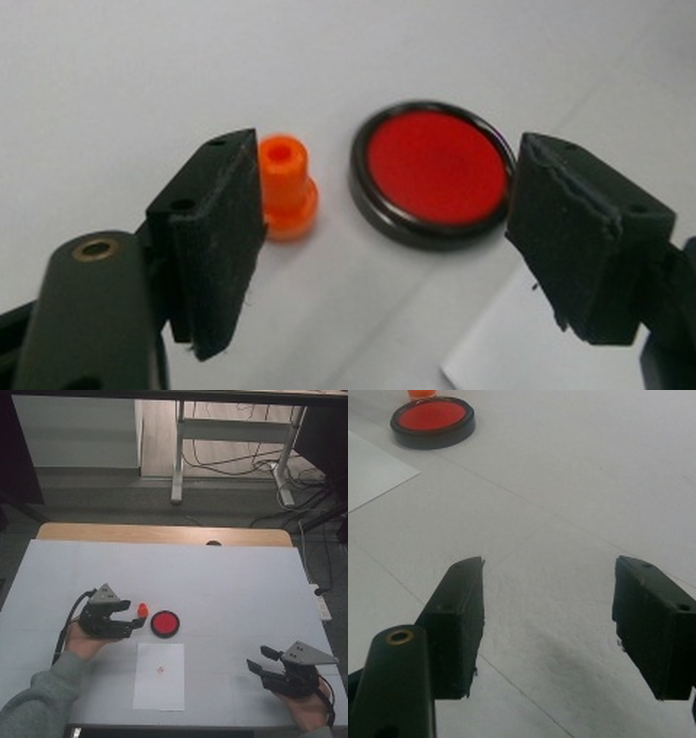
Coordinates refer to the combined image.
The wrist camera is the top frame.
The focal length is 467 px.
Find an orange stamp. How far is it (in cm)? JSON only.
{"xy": [286, 185], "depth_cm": 15.1}
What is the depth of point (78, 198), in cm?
16.6
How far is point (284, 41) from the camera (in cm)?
22.8
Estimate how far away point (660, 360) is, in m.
0.074
